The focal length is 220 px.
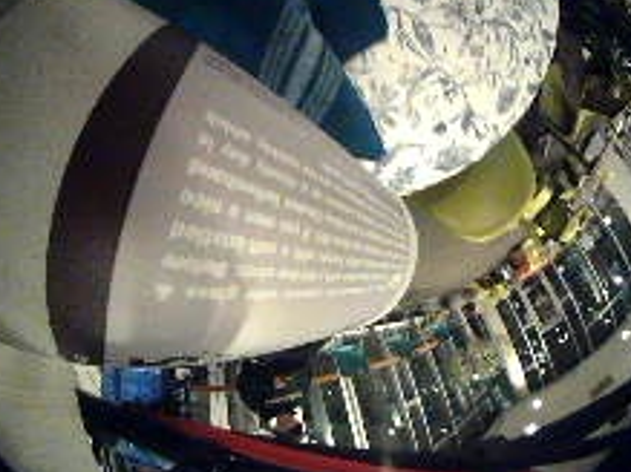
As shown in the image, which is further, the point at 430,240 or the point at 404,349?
the point at 404,349

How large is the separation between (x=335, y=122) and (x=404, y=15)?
0.679ft

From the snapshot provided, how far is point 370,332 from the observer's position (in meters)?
3.385

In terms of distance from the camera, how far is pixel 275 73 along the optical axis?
0.154 metres

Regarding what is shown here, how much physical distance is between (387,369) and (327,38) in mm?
4362

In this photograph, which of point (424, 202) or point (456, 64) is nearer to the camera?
point (456, 64)

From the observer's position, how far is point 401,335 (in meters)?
3.478

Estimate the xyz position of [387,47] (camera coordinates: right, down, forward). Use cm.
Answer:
(10.3, -25.2, 21.9)

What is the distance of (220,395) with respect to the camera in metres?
2.183

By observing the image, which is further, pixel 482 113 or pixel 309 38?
pixel 482 113

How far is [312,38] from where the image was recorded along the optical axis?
128 millimetres

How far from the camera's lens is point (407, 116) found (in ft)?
1.024

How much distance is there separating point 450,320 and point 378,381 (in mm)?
2151

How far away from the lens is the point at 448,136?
1.183 ft

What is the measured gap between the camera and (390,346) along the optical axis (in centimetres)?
337.4

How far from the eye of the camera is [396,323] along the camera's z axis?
11.834ft

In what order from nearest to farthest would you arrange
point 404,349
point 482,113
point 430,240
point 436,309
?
point 482,113, point 430,240, point 404,349, point 436,309

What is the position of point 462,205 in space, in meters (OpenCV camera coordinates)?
(0.546, -0.096, 0.709)

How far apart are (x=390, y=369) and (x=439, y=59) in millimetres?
4301

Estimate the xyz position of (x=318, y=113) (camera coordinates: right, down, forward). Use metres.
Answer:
(0.004, -0.115, 0.184)

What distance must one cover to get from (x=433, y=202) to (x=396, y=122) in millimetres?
566

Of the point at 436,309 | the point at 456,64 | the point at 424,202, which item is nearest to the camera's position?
the point at 456,64

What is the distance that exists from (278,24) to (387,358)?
3986 millimetres
